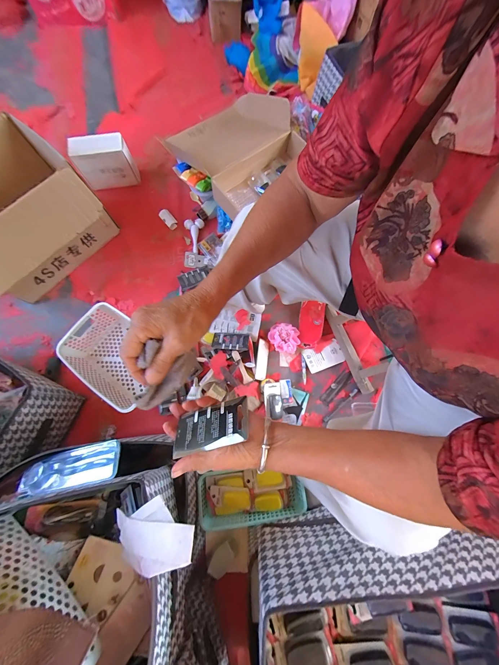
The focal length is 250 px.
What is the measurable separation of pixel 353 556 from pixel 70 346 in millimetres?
805

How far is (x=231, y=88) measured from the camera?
1.092m

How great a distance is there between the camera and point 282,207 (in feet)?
0.984

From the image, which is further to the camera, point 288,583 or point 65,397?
point 65,397

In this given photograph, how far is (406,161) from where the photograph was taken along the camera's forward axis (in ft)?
0.599

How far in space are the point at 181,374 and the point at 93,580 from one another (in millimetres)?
420

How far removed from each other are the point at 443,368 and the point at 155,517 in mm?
410

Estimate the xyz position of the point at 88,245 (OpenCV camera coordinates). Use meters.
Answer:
(-0.530, -0.289, 0.819)

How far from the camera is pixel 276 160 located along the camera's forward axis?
84.3 cm

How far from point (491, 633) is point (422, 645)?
11.6cm

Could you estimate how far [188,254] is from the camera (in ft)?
2.770

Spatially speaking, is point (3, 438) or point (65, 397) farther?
point (65, 397)

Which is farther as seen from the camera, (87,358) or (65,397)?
(87,358)

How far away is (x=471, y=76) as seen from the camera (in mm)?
131

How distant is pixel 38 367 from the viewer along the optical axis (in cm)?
76.2

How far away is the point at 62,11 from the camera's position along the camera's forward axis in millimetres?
1116

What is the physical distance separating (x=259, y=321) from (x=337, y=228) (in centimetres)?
39.7

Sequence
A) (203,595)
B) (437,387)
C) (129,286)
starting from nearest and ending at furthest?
(437,387), (203,595), (129,286)

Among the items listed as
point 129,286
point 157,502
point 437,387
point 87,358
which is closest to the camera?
point 437,387

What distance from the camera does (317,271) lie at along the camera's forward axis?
0.392 metres

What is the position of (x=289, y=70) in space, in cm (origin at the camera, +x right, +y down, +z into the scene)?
(17.6, -115.0, 108.9)

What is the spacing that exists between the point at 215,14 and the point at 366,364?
177.8cm

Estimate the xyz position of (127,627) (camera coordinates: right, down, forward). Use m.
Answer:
(-0.195, 0.472, 0.396)
